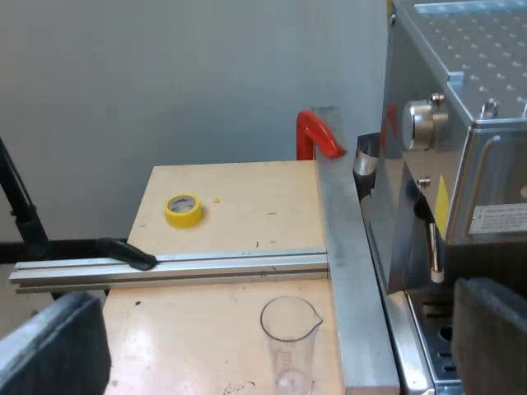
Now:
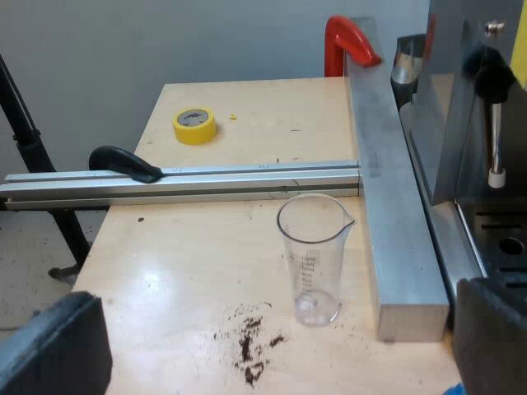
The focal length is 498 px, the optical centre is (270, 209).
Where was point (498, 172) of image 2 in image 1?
[438, 270]
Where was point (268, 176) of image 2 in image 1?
[250, 263]
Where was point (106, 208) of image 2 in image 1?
[106, 291]
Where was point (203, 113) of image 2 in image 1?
[190, 198]
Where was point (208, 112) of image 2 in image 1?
[195, 198]
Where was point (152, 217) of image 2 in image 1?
[148, 301]
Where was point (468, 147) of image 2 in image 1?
[413, 251]
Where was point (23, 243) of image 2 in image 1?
[7, 298]
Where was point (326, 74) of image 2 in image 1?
[298, 157]
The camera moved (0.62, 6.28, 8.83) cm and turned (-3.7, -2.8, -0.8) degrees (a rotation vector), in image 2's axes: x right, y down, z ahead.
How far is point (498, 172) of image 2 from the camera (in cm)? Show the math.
Match in image 1: (438, 270)
Lens distortion: small
Without the rotation = (438, 270) rotated by (3.7, 2.8, 0.8) degrees = (464, 241)
Shift in y = 241 − 172 = 69 px
Pixels from centre = 241 − 209 = 32 px
Depth = (focal length × move down − pixels from centre × move ahead) ÷ shift = (498 × 6.28 − 32 × 8.83) ÷ 69 = (3127.44 − 282.56) ÷ 69 = 2844.88 ÷ 69 = 41.2 cm
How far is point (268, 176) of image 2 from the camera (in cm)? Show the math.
Match in image 1: (250, 263)
Lens distortion: small
Without the rotation = (250, 263) rotated by (3.7, 2.8, 0.8) degrees = (274, 230)
Shift in y = 230 − 176 = 54 px
Pixels from centre = 230 − 209 = 21 px
Depth = (focal length × move down − pixels from centre × move ahead) ÷ shift = (498 × 6.28 − 21 × 8.83) ÷ 54 = (3127.44 − 185.43) ÷ 54 = 2942.01 ÷ 54 = 54.5 cm
